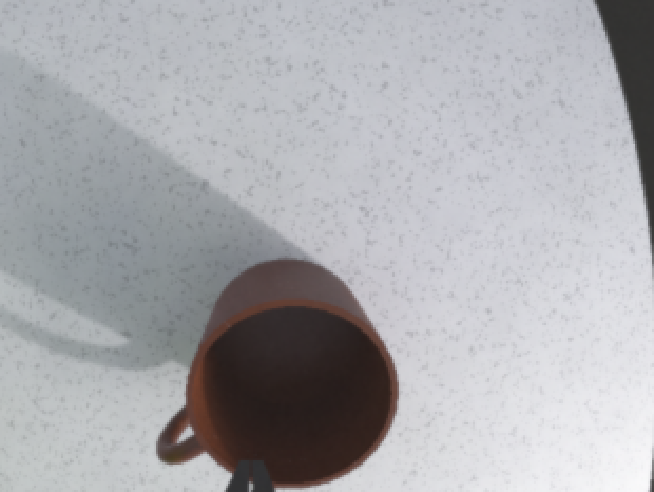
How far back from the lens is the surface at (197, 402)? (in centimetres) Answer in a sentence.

The camera is separated from the surface at (197, 402) by 20.1 centimetres.

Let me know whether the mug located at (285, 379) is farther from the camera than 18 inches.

no

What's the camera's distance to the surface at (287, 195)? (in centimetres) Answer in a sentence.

Measured from the camera, the surface at (287, 195) is 26.5 centimetres away.

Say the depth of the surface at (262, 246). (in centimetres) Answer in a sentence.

In camera coordinates, the surface at (262, 246) has a depth of 26.7 centimetres.

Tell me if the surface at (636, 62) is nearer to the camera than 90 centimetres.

yes

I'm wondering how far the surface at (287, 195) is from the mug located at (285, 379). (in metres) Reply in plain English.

Straight-line distance, the mug located at (285, 379) to the surface at (287, 195): 0.102 metres.

